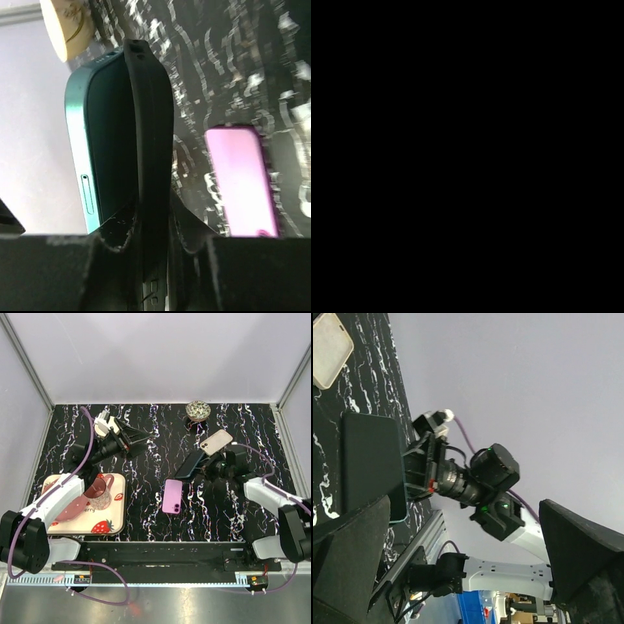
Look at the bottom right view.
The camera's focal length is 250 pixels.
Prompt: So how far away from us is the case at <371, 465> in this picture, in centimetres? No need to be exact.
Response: 31 centimetres.

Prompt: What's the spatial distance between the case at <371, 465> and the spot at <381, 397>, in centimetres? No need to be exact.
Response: 36 centimetres.

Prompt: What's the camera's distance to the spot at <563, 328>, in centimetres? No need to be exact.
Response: 68 centimetres.

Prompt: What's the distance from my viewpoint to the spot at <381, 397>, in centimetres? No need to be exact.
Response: 61 centimetres.

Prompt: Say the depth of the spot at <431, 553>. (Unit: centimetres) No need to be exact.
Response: 77 centimetres.

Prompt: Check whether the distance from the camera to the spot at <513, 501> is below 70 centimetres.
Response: Yes.

